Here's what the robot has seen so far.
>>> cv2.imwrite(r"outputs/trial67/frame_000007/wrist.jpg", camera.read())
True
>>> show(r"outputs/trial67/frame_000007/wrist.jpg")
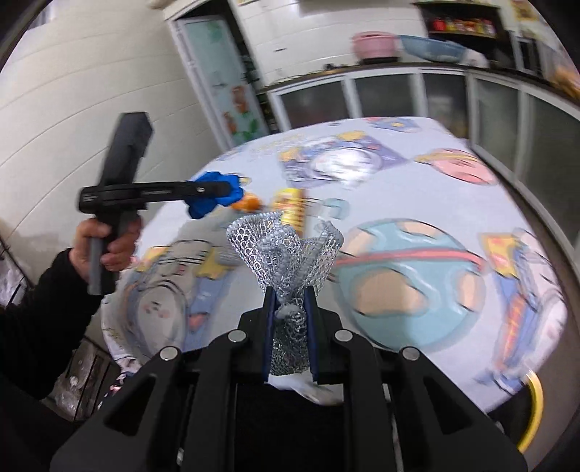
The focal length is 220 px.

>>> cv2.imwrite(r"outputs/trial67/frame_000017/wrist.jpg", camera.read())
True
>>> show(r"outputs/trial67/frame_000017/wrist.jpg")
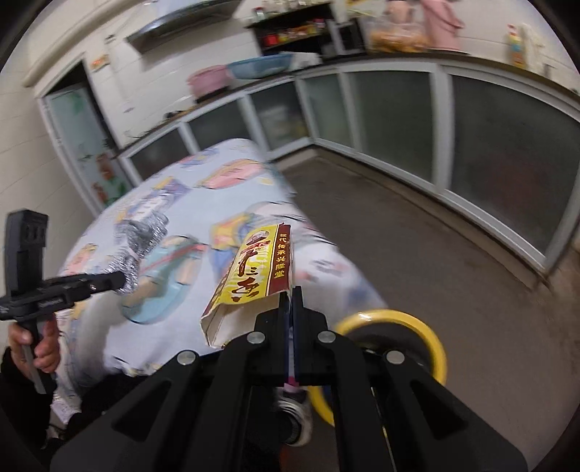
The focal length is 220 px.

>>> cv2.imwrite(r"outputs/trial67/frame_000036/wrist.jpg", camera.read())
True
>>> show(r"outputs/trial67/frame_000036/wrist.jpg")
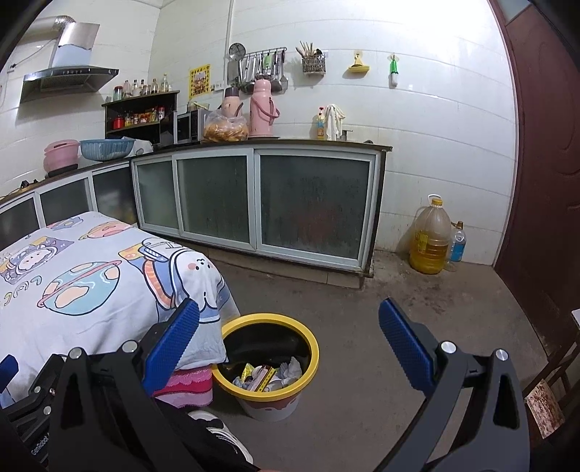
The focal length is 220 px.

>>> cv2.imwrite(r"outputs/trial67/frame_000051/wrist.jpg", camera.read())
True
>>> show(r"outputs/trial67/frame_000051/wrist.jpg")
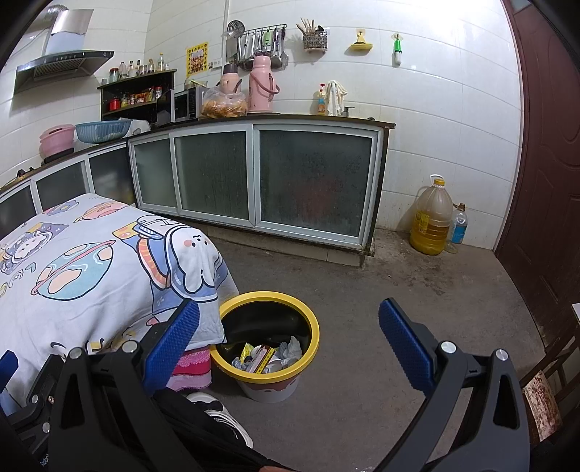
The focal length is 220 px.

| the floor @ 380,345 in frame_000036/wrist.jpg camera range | 79.4 cm |
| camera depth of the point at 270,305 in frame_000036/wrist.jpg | 105.0 cm |
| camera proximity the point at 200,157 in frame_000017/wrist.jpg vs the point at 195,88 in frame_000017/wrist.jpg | the point at 200,157 in frame_000017/wrist.jpg |
